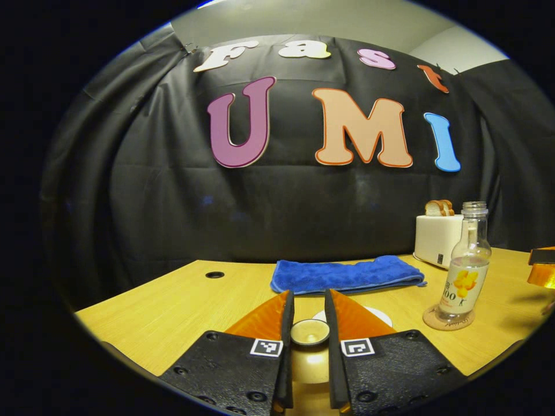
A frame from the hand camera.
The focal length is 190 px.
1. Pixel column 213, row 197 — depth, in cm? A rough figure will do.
58cm.
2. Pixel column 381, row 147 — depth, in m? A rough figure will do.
0.49m.
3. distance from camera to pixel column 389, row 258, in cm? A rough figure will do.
40cm.
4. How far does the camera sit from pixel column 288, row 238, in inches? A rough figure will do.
22in.
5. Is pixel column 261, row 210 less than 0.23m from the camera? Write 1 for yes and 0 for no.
0
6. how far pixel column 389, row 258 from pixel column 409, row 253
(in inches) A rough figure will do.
7in.
